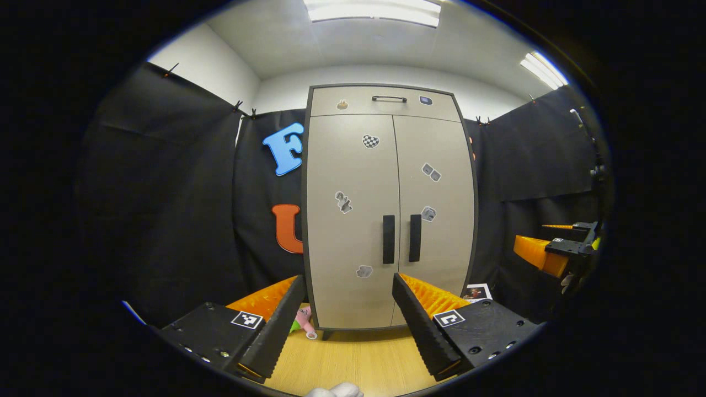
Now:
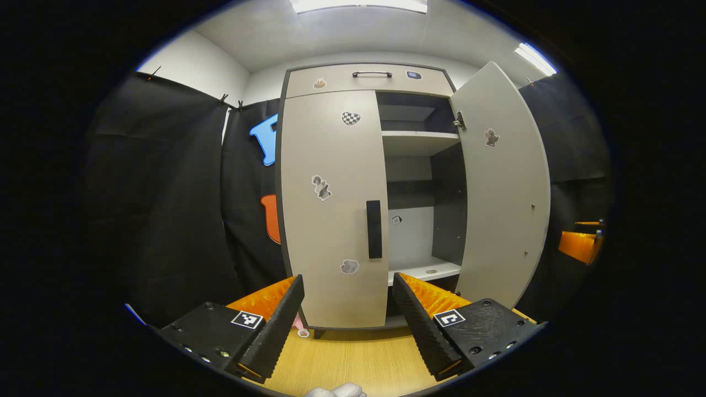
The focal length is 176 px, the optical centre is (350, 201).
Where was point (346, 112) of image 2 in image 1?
[367, 135]
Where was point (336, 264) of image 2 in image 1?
[352, 270]
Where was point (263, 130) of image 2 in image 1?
[276, 140]
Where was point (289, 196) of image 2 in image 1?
[313, 209]
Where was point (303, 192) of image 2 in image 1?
[327, 206]
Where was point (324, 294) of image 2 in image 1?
[338, 297]
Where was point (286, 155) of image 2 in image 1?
[311, 171]
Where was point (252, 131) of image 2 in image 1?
[266, 141]
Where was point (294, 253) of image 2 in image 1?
[315, 259]
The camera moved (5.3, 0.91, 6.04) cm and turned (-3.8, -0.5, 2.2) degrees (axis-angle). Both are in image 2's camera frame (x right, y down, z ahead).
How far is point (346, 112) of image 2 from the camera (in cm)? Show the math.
In image 1: (367, 135)
Lens distortion: too large to triangulate
Depth by eye ≈ 40.0 cm
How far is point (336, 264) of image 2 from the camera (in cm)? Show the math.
In image 1: (352, 270)
Lens distortion: too large to triangulate
Depth by eye ≈ 41.7 cm
